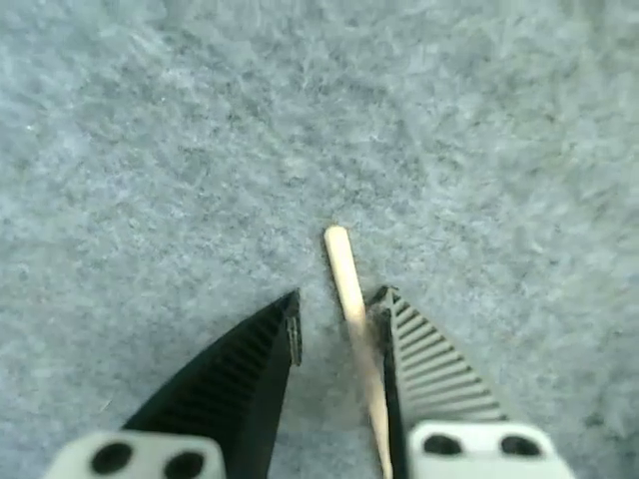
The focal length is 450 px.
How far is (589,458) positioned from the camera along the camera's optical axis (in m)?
0.14

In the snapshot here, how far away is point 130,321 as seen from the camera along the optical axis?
0.13 m

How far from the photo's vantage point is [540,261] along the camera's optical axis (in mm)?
112

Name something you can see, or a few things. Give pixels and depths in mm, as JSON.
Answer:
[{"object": "carpet", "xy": [151, 150], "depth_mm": 105}, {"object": "stick", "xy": [341, 263], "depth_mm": 112}]

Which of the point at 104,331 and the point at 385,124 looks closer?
the point at 385,124

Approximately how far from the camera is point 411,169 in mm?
104

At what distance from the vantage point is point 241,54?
9.5cm

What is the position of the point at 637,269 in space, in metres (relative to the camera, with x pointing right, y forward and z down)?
(0.079, 0.112, 0.008)

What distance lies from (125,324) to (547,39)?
12.5 cm

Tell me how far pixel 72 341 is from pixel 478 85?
12.7 centimetres

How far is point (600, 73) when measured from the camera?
0.305 ft

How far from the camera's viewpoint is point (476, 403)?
85mm

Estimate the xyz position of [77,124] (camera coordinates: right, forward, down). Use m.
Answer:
(-0.055, 0.104, -0.026)

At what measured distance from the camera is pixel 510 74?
0.09m

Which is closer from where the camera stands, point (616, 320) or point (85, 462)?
point (85, 462)

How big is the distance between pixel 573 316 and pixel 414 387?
5.7 cm

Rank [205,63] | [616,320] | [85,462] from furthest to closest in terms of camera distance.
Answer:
[616,320], [205,63], [85,462]

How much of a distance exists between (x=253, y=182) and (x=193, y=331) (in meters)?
0.05
